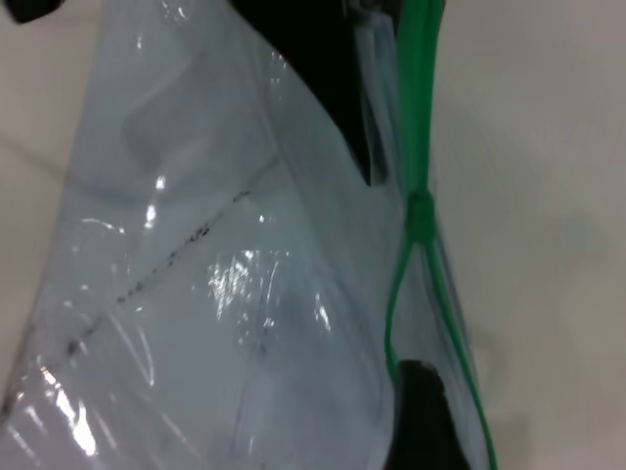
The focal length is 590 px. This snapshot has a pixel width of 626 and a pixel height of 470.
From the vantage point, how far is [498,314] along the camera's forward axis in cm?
31.0

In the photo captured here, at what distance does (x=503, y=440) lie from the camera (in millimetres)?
299

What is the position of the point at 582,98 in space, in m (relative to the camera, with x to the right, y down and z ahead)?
(0.154, -0.080, 0.337)

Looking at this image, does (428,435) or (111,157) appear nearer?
(428,435)

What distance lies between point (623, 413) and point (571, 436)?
3.1 cm

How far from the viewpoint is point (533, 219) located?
0.322 meters

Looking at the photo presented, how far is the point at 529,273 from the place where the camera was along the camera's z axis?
0.316 metres

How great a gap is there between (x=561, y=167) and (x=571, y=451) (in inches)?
5.86

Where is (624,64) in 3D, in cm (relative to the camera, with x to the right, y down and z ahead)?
(18.2, -10.1, 34.4)

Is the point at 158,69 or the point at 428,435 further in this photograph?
the point at 158,69

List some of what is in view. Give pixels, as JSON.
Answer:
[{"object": "slider", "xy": [421, 211]}, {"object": "zipper", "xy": [421, 99]}]

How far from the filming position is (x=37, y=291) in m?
0.294

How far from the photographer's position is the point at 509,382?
305 millimetres

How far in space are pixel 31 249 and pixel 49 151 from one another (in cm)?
5.0

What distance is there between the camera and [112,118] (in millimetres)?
312

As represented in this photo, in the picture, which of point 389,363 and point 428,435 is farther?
point 389,363

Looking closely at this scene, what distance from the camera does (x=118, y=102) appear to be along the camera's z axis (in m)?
0.314
